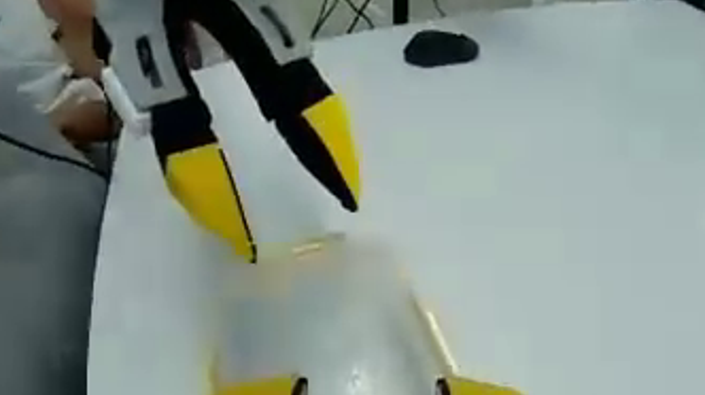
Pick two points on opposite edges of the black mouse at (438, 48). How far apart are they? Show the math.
Actual size ≈ 9.7 cm
Edges: (406, 48), (478, 48)
Size in pixels = 478 - 406 = 72 px
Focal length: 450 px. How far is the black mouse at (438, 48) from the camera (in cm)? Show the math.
Distance = focal length · actual size / size in pixels = 450 · 9.7 / 72 = 60.6 cm
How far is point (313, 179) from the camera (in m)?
0.40
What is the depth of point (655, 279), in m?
0.28
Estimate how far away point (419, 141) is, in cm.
43.7
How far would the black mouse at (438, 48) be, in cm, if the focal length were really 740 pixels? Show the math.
Distance = focal length · actual size / size in pixels = 740 · 9.7 / 72 = 99.7 cm
